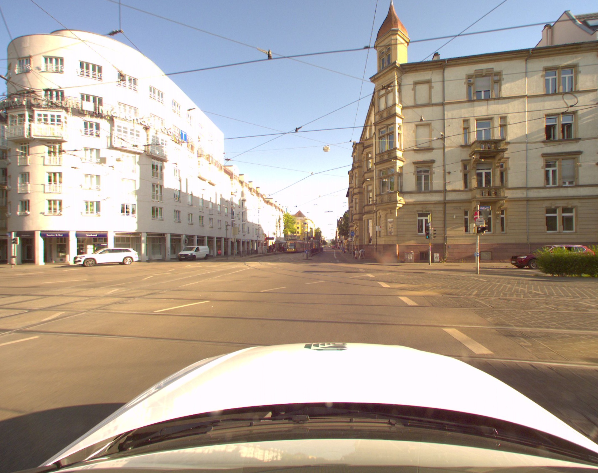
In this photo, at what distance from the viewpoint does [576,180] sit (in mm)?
19745

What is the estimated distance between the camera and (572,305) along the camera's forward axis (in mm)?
5924

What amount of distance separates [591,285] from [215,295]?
13.7 metres

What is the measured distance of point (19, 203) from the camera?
29358 millimetres

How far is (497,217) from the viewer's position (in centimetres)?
2097

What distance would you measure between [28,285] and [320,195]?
16.7m

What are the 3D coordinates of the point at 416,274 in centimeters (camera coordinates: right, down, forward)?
(637, 200, 1343)

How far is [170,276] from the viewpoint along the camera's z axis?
1400cm

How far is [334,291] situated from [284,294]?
172 centimetres

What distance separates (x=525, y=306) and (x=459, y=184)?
1897 centimetres

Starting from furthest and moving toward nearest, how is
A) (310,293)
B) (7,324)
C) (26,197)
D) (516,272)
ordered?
(26,197), (516,272), (310,293), (7,324)

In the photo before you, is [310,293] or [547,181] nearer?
[310,293]

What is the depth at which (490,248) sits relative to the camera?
20952 millimetres

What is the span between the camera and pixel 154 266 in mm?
21426

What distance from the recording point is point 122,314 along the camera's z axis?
632 cm

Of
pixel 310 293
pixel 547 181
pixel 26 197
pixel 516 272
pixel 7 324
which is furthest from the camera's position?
pixel 26 197

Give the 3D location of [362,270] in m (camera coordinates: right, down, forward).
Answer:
(3.99, 2.09, 15.67)

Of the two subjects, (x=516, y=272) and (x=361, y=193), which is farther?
(x=361, y=193)

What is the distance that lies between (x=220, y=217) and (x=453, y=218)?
1554 inches

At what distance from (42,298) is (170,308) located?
482 centimetres

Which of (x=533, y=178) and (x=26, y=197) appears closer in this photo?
(x=533, y=178)

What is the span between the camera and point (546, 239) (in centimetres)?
2007

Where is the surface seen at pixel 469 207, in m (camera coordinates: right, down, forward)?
(15.04, -2.48, 21.59)
